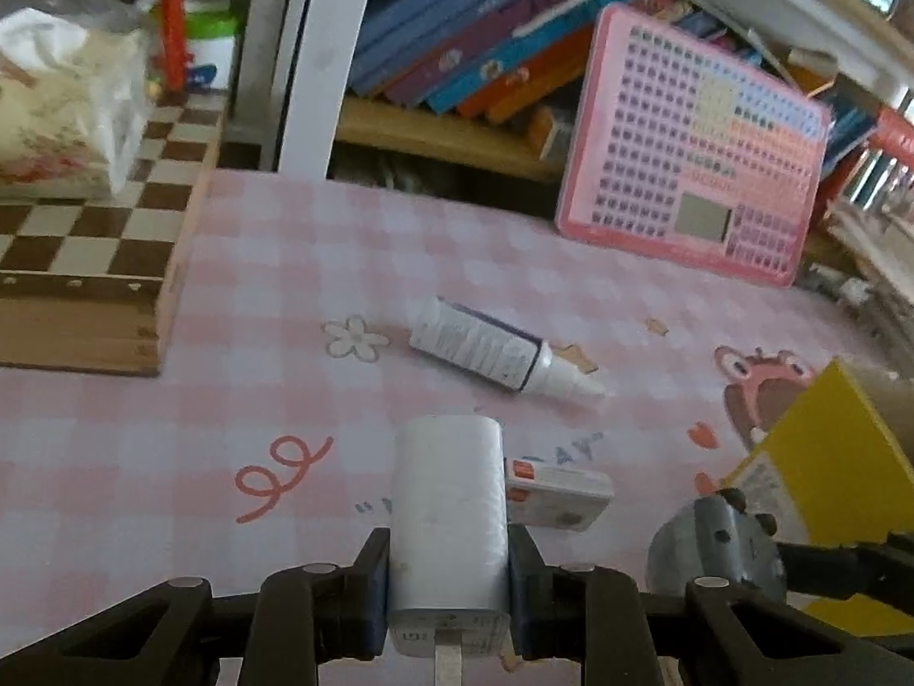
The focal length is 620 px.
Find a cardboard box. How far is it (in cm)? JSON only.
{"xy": [871, 454], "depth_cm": 24.3}
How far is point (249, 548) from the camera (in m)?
0.239
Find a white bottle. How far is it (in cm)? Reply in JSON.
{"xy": [459, 334], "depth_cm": 33.5}
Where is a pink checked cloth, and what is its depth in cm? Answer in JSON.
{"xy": [32, 499], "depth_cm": 21.6}
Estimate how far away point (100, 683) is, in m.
0.061
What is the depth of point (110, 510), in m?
0.228
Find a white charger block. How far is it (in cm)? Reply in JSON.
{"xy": [449, 499], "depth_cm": 13.0}
